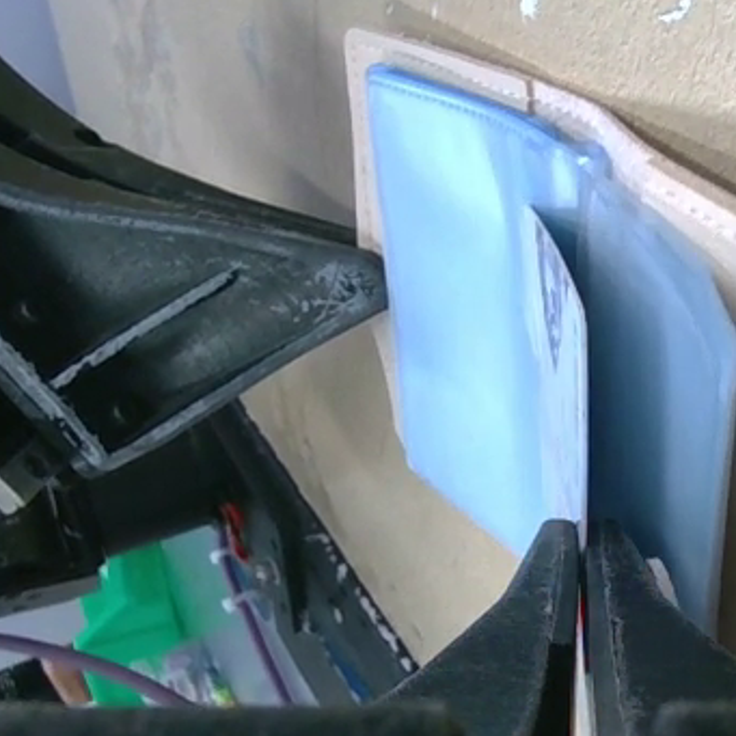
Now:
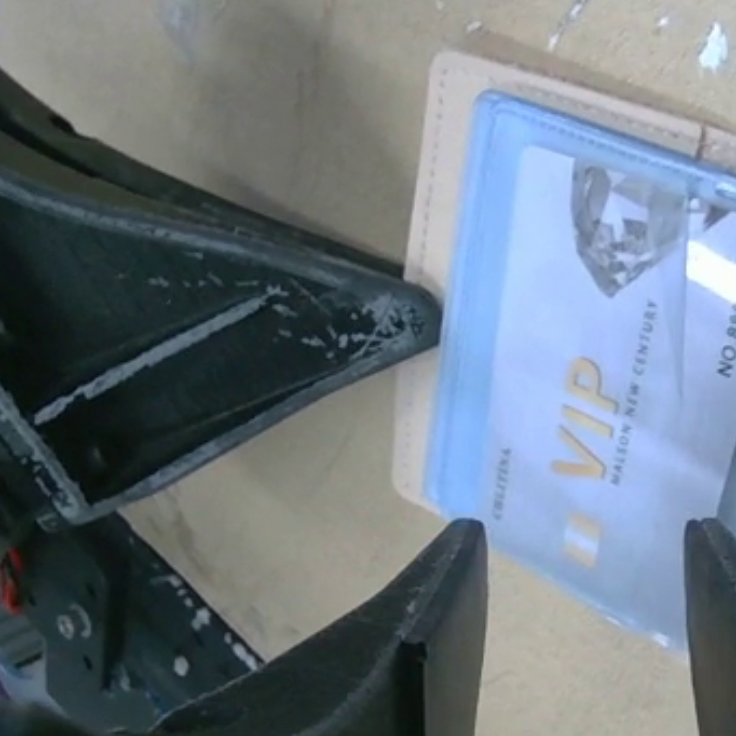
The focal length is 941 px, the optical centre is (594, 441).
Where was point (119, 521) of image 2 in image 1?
[289, 483]
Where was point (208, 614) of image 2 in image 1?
[346, 569]
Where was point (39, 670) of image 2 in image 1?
[272, 613]
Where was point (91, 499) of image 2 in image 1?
[109, 449]
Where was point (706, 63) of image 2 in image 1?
[526, 10]
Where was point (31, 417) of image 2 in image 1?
[50, 382]
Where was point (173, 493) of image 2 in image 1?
[314, 460]
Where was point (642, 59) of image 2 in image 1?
[487, 15]
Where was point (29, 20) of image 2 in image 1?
[186, 60]
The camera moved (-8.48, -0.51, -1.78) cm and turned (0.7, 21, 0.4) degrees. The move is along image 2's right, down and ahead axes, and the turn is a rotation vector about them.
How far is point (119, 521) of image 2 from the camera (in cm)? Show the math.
Match in image 1: (289, 483)
Lens distortion: small
Without the rotation = (289, 483) rotated by (-0.7, -21, -0.4) degrees = (-167, 509)
Parallax in x = -167 − 119 = -286 px
Pixels from centre = -167 − 594 = -761 px
Depth = (focal length × move right − pixels from centre × move ahead) ÷ parallax = (941 × (-8.48) − (-761) × (-1.78)) ÷ (-286) = (-7979.68 − 1354.58) ÷ (-286) = -9334.26 ÷ (-286) = 32.6 cm
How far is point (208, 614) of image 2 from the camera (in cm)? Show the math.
Match in image 1: (346, 569)
Lens distortion: small
Without the rotation = (346, 569) rotated by (-0.7, -21, -0.4) degrees = (-84, 610)
Parallax in x = -84 − 208 = -292 px
Pixels from centre = -84 − 594 = -678 px
Depth = (focal length × move right − pixels from centre × move ahead) ÷ parallax = (941 × (-8.48) − (-678) × (-1.78)) ÷ (-292) = (-7979.68 − 1206.84) ÷ (-292) = -9186.52 ÷ (-292) = 31.5 cm
